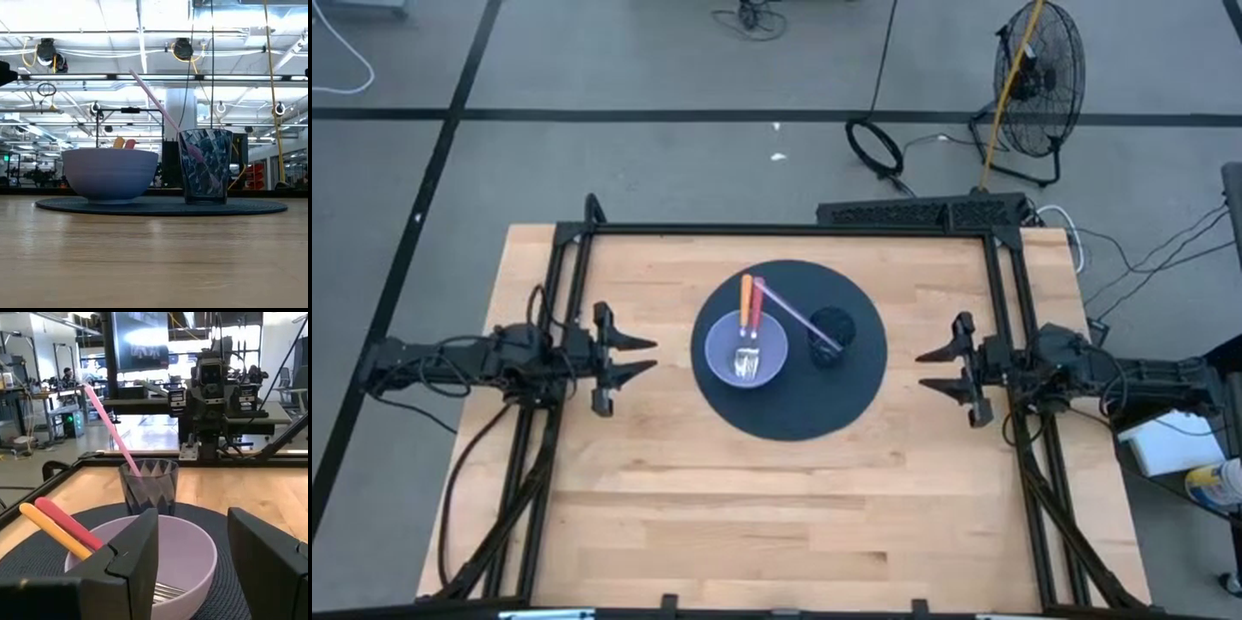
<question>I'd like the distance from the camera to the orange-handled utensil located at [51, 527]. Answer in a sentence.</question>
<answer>In this image, the depth of the orange-handled utensil located at [51, 527] is roughly 27.3 centimeters.</answer>
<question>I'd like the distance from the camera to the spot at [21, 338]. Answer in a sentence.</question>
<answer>In this image, the depth of the spot at [21, 338] is roughly 511.3 centimeters.</answer>
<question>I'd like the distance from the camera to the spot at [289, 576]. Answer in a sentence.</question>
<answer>In this image, the depth of the spot at [289, 576] is roughly 6.1 centimeters.</answer>
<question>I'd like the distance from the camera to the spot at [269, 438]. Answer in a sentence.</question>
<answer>In this image, the depth of the spot at [269, 438] is roughly 103.2 centimeters.</answer>
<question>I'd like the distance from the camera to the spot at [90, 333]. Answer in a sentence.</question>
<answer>In this image, the depth of the spot at [90, 333] is roughly 521.5 centimeters.</answer>
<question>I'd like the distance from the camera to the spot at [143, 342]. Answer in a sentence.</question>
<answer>In this image, the depth of the spot at [143, 342] is roughly 126.4 centimeters.</answer>
